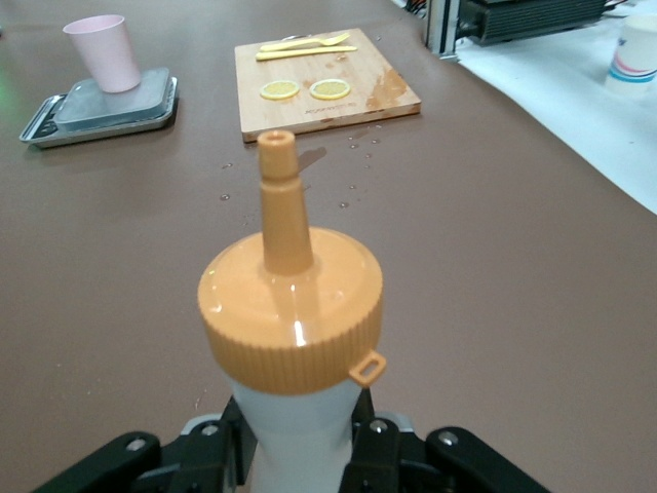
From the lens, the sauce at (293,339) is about 9 centimetres away.
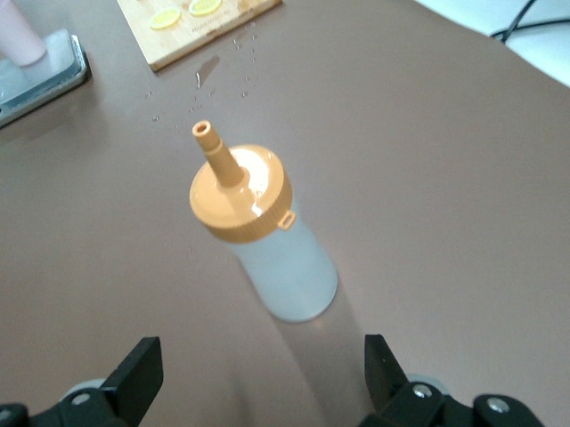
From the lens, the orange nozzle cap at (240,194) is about 17 centimetres away.
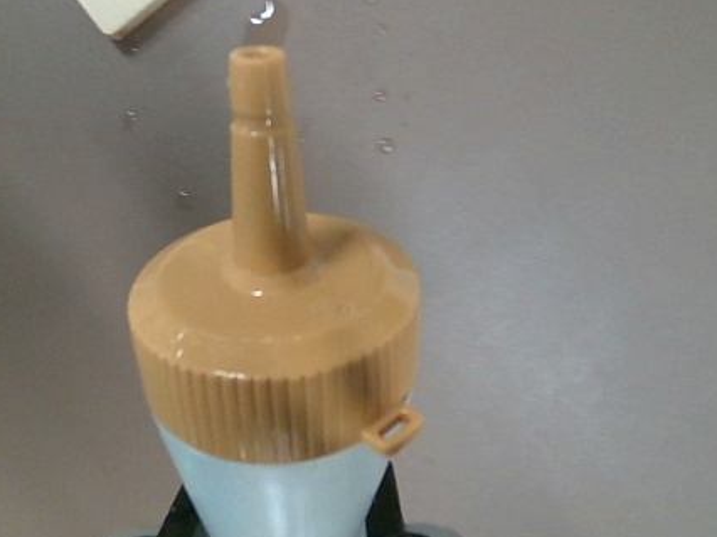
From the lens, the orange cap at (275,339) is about 10 centimetres away.
